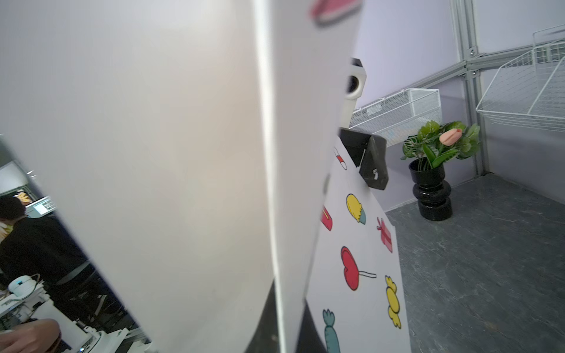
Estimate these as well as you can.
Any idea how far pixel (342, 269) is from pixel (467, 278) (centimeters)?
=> Approx. 54.3 cm.
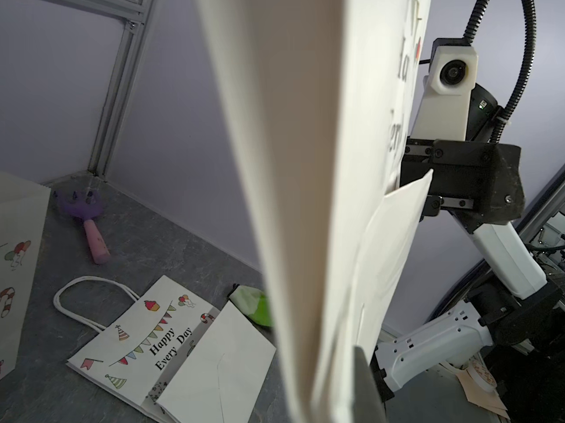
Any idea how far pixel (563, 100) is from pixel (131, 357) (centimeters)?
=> Approx. 95.4 cm.
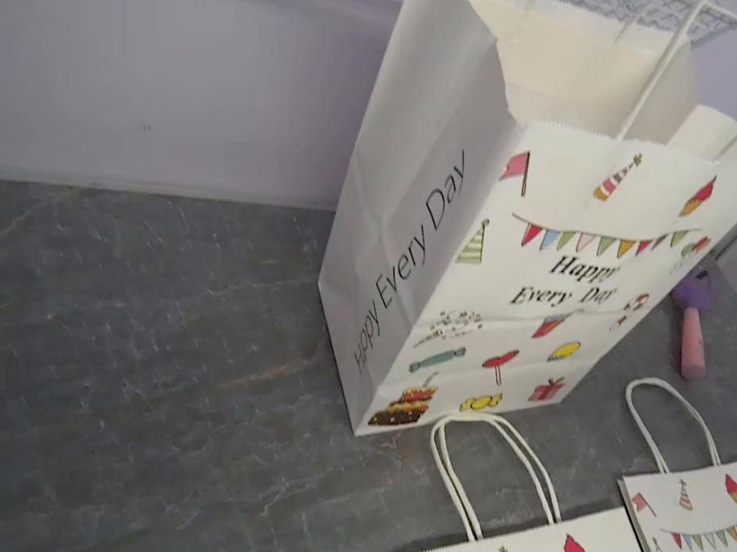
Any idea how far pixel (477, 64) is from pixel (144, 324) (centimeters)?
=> Approx. 30.6 cm.
